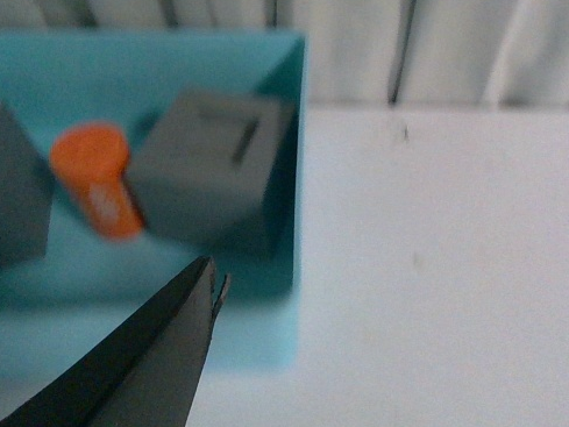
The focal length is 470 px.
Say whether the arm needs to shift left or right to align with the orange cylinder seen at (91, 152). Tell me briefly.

Left, no doubt.

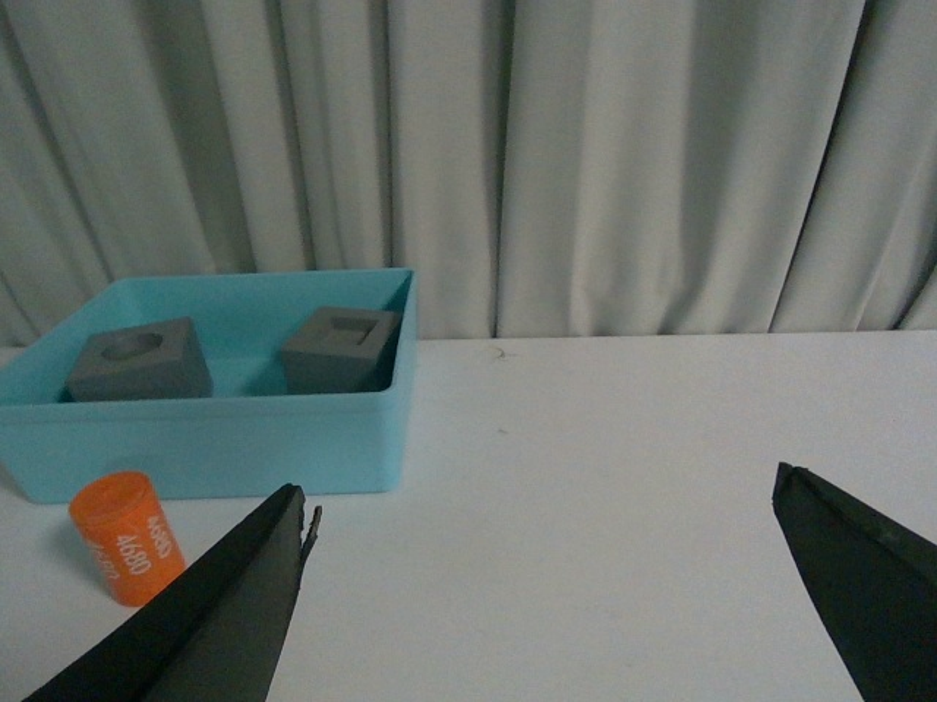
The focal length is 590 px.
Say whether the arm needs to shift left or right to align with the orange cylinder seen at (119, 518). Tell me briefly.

Left, no doubt.

